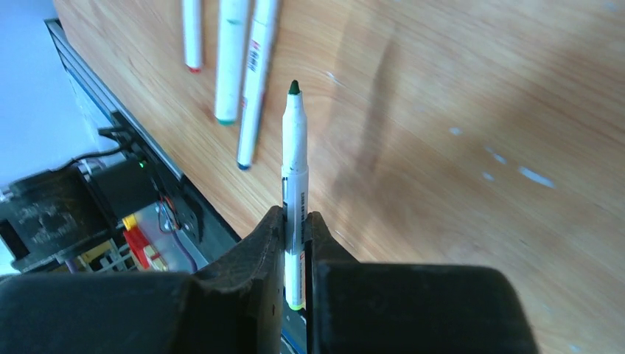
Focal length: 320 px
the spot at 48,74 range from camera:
51.5 cm.
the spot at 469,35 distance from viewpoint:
8.8 cm.
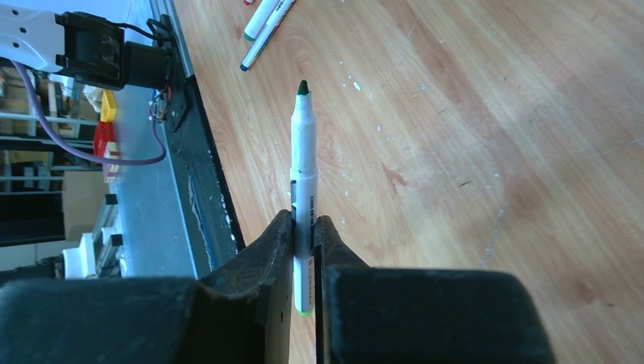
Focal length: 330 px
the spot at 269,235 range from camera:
11.2 cm.
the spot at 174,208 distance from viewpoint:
51.3 cm.
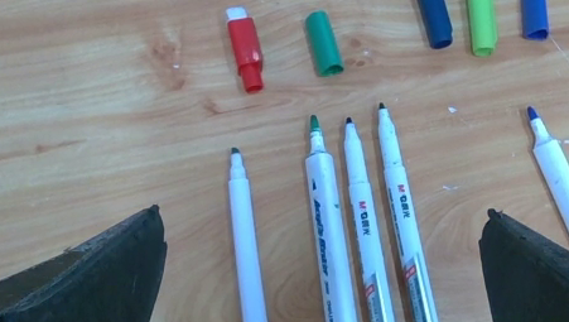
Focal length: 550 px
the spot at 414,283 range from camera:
23.0 cm.
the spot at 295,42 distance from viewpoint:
27.0 cm.
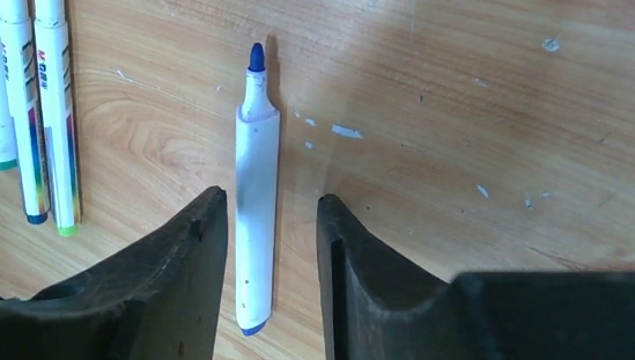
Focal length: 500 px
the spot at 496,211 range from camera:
13.0 cm.
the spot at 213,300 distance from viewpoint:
13.1 cm.
